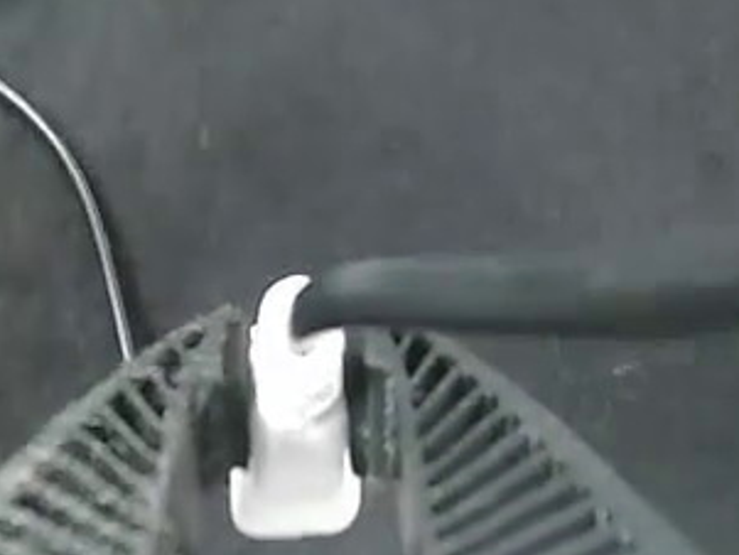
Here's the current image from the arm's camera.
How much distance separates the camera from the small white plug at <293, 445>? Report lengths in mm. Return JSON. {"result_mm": 126}
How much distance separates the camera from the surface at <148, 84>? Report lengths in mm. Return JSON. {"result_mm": 236}
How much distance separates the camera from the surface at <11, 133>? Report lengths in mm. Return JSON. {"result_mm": 233}
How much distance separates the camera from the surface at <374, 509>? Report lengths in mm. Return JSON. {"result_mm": 203}
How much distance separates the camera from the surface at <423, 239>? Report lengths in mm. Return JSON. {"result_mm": 222}
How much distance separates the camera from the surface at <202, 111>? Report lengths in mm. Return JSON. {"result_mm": 234}
